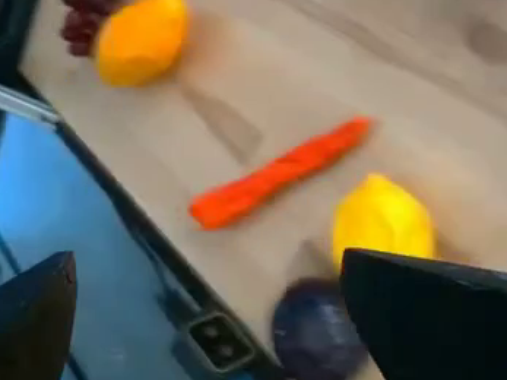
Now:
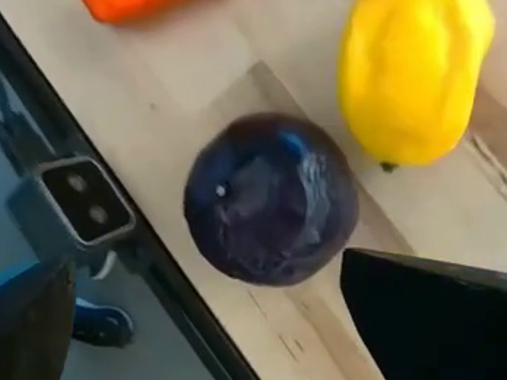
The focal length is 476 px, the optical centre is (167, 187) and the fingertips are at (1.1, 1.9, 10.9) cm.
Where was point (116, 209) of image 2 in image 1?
[238, 346]
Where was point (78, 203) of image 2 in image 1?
[212, 346]
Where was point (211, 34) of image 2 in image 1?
[275, 225]
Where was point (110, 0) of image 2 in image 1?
[211, 217]
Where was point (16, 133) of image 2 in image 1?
[172, 305]
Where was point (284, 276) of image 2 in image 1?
out of view
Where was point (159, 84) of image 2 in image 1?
[250, 259]
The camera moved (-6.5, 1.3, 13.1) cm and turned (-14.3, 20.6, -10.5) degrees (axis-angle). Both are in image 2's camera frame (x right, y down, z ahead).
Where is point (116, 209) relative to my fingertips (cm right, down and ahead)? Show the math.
In image 1: (238, 346)
Lens distortion: small
Without the rotation = (238, 346) rotated by (14.3, -20.6, 10.5) degrees = (47, 217)
Disparity in x = 47 − 116 = -69 px
Pixels from centre = 47 − 167 = -120 px
Depth = (focal length × move right − pixels from centre × move ahead) ÷ disparity = (476 × (-6.5) − (-120) × 13.1) ÷ (-69) = (-3094 − (-1572)) ÷ (-69) = -1522 ÷ (-69) = 22.1 cm
Right of the camera = (x − centre x) × depth ÷ focal length = (116 − 167) × 22.1 ÷ 476 = -2.4 cm
Down from the camera = (y − centre y) × depth ÷ focal length = (209 − 187) × 22.1 ÷ 476 = 1.0 cm
Offset = (right, down, depth) − fingertips = (-2.4, 1.0, 22.1) − (1.1, 1.9, 10.9) = (-3.5, -0.9, 11.2) cm
Is that point where the fingertips would close? no
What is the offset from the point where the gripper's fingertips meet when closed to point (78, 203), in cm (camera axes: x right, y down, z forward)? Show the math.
In image 1: (212, 346)
Lens distortion: small
Without the rotation = (212, 346) rotated by (14.3, -20.6, 10.5) degrees = (21, 214)
Disparity in x = 21 − 78 = -57 px
Pixels from centre = 21 − 167 = -146 px
Depth = (focal length × move right − pixels from centre × move ahead) ÷ disparity = (476 × (-6.5) − (-146) × 13.1) ÷ (-57) = (-3094 − (-1912.6)) ÷ (-57) = -1181.4 ÷ (-57) = 20.7 cm
Right of the camera = (x − centre x) × depth ÷ focal length = (78 − 167) × 20.7 ÷ 476 = -3.9 cm
Down from the camera = (y − centre y) × depth ÷ focal length = (203 − 187) × 20.7 ÷ 476 = 0.7 cm
Offset = (right, down, depth) − fingertips = (-3.9, 0.7, 20.7) − (1.1, 1.9, 10.9) = (-5.0, -1.2, 9.8) cm
Is that point where the fingertips would close? no
